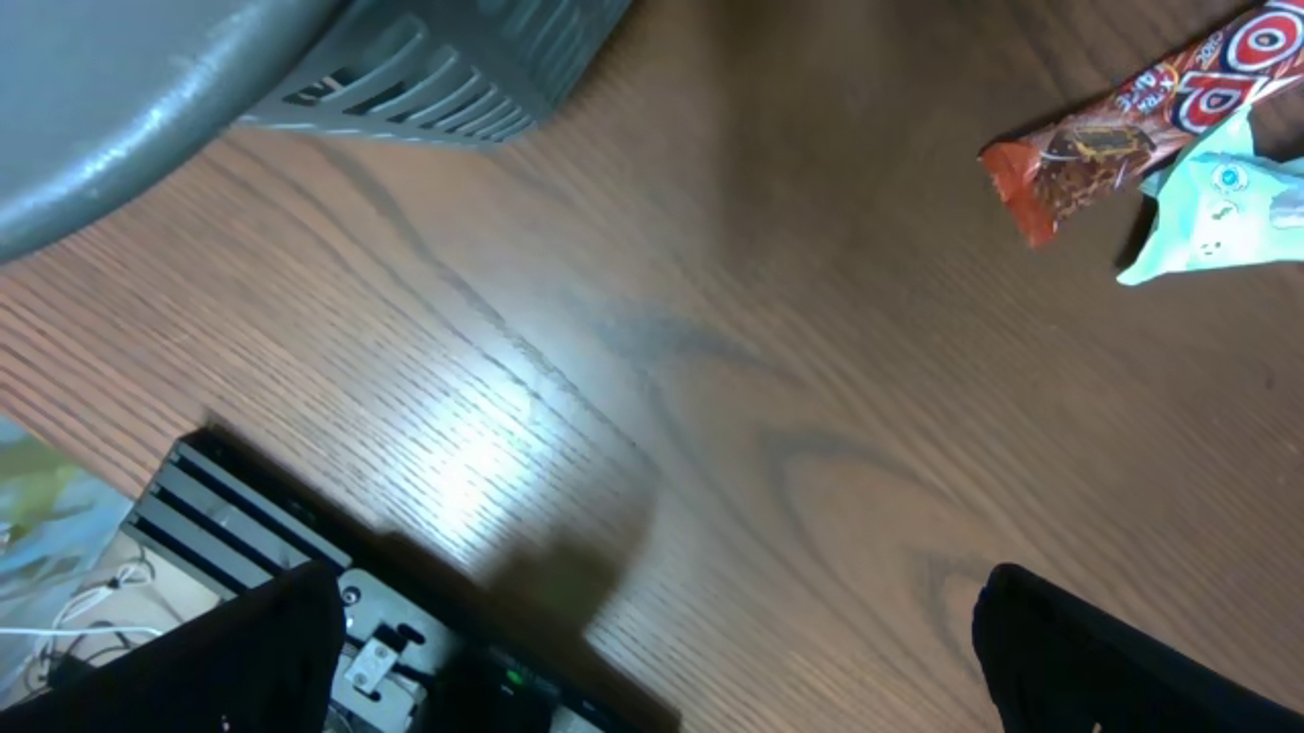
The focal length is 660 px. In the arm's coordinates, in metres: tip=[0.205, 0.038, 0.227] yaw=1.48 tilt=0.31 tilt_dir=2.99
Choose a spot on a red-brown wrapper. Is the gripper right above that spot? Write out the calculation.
Red-brown wrapper: at (1131, 123)
Going straight down, the gripper lands at: (645, 365)
Gap right in the picture ≈ 0.223 m
Gap up in the picture ≈ 0.118 m
Picture right, in the arm's axes = (cos(yaw), sin(yaw)) = (cos(1.48), sin(1.48)) = (0.091, 0.996)
Picture up, in the arm's axes = (-sin(yaw), cos(yaw)) = (-0.996, 0.091)
Move = gap right · picture right + gap up · picture up = 0.223 · (0.091, 0.996) + 0.118 · (-0.996, 0.091) = (-0.097, 0.233) m
Goal = tip + move = (0.205, 0.038) + (-0.097, 0.233) = (0.108, 0.271) m
Length of the move = √((-0.097)² + 0.233²) = 0.252 m
Lined up (within 0.02 m)? 0.252 ≥ 0.02, so no
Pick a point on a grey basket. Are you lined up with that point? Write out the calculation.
Grey basket: at (410, 72)
Going straight down, the gripper lands at: (645, 365)
Gap right in the picture ≈ -0.049 m
Gap up in the picture ≈ 0.087 m
Picture right, in the arm's axes = (cos(yaw), sin(yaw)) = (cos(1.48), sin(1.48)) = (0.091, 0.996)
Picture up, in the arm's axes = (-sin(yaw), cos(yaw)) = (-0.996, 0.091)
Move = gap right · picture right + gap up · picture up = -0.049 · (0.091, 0.996) + 0.087 · (-0.996, 0.091) = (-0.091, -0.041) m
Goal = tip + move = (0.205, 0.038) + (-0.091, -0.041) = (0.114, -0.003) m
Length of the move = √((-0.091)² + (-0.041)²) = 0.100 m
Lined up (within 0.02 m)? 0.100 ≥ 0.02, so no
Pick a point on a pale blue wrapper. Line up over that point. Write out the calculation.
Pale blue wrapper: at (1221, 204)
Going straight down, the gripper lands at: (645, 365)
Gap right in the picture ≈ 0.245 m
Gap up in the picture ≈ 0.079 m
Picture right, in the arm's axes = (cos(yaw), sin(yaw)) = (cos(1.48), sin(1.48)) = (0.091, 0.996)
Picture up, in the arm's axes = (-sin(yaw), cos(yaw)) = (-0.996, 0.091)
Move = gap right · picture right + gap up · picture up = 0.245 · (0.091, 0.996) + 0.079 · (-0.996, 0.091) = (-0.056, 0.251) m
Goal = tip + move = (0.205, 0.038) + (-0.056, 0.251) = (0.149, 0.289) m
Length of the move = √((-0.056)² + 0.251²) = 0.257 m
Lined up already (within 0.02 m)? 0.257 ≥ 0.02, so no
